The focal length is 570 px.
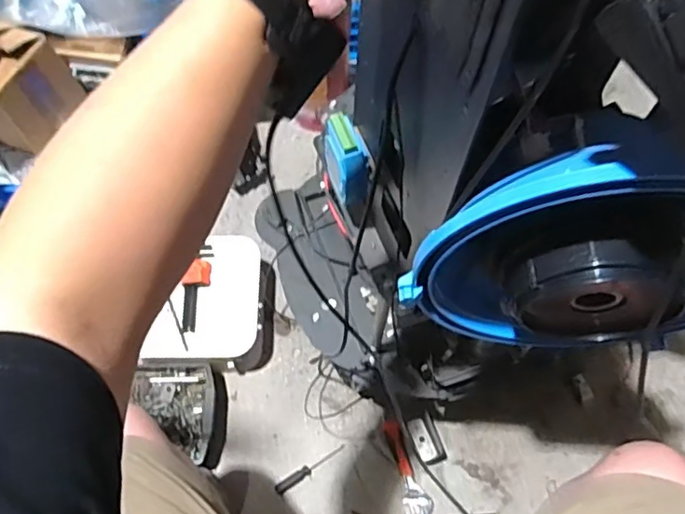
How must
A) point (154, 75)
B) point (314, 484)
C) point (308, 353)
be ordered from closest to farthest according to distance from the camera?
point (154, 75)
point (314, 484)
point (308, 353)

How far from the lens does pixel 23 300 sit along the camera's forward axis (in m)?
0.247

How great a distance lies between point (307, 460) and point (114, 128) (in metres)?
0.864

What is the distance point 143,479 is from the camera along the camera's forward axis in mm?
541

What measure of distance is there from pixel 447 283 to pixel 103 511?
426mm

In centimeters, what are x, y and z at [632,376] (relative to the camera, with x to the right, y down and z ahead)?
(54.1, 22.3, 110.3)

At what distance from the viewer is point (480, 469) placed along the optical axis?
1028 mm

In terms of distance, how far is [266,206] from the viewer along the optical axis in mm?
1050

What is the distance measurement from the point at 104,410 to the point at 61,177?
11.2 cm

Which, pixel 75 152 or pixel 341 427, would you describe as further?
pixel 341 427

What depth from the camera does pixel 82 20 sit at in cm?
103.2

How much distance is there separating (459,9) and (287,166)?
100.4cm

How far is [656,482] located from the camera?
55.9 centimetres

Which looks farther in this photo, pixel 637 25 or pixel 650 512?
pixel 650 512

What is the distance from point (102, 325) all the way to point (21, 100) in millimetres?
830

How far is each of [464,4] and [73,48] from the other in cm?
92.9

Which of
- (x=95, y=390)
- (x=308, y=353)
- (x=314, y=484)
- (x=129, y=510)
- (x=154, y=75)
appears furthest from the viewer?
(x=308, y=353)

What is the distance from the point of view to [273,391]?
42.49 inches

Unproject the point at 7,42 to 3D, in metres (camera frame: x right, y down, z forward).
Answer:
(-0.566, -0.362, 0.919)

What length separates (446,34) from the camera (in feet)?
1.300

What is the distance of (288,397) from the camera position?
3.524 feet

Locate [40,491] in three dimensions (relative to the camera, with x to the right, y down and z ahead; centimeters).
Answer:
(-10.8, 8.3, 19.8)

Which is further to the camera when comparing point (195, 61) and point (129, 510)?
point (129, 510)
